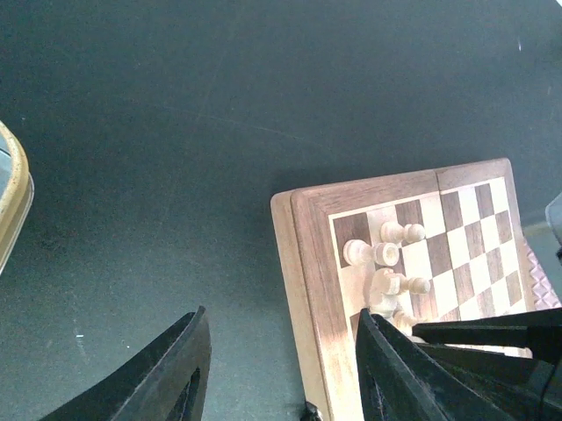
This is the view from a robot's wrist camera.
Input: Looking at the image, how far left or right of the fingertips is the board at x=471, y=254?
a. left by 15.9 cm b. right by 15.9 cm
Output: b
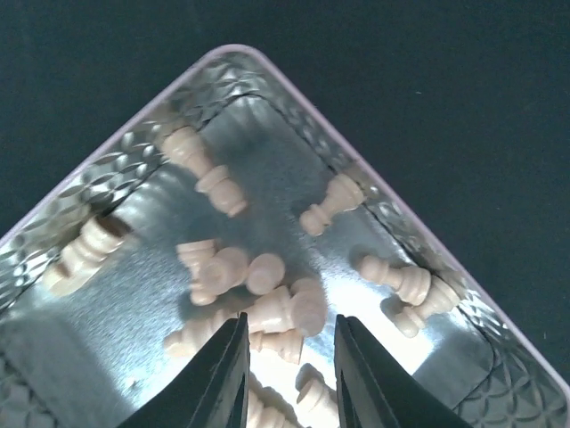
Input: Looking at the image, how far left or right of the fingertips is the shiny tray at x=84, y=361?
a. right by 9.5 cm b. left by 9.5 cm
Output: b
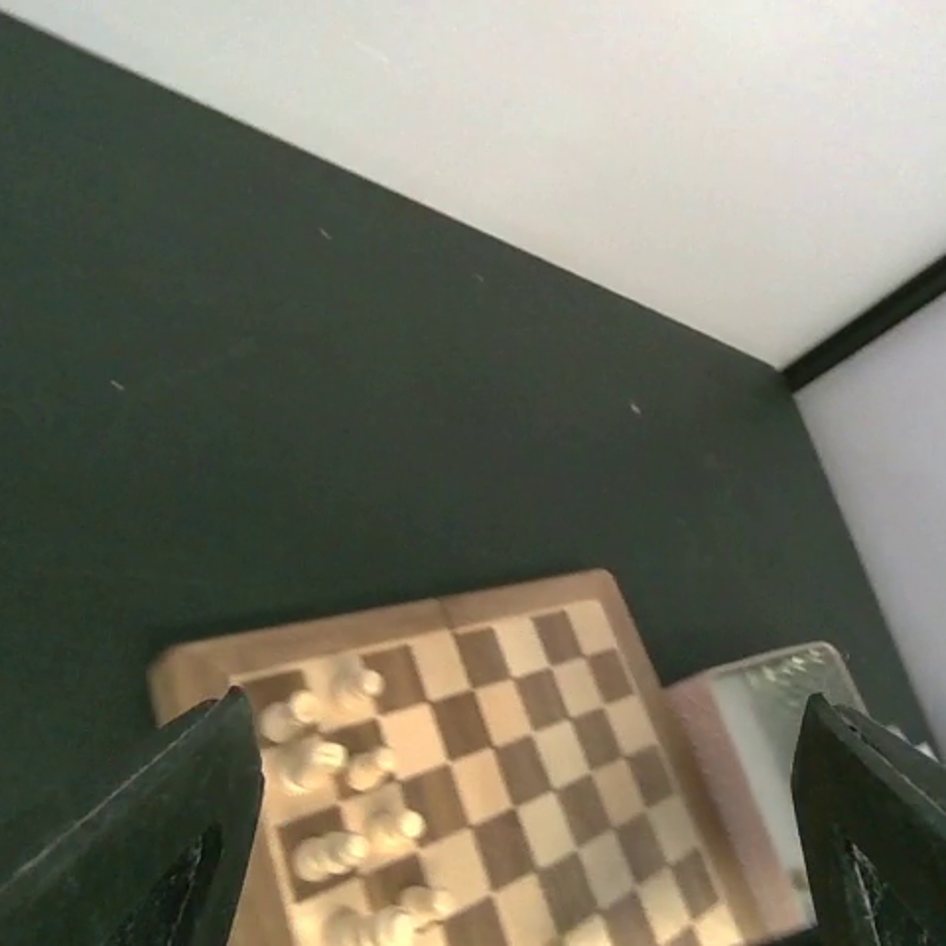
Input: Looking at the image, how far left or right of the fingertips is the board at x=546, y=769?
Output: Right by 0.7 cm
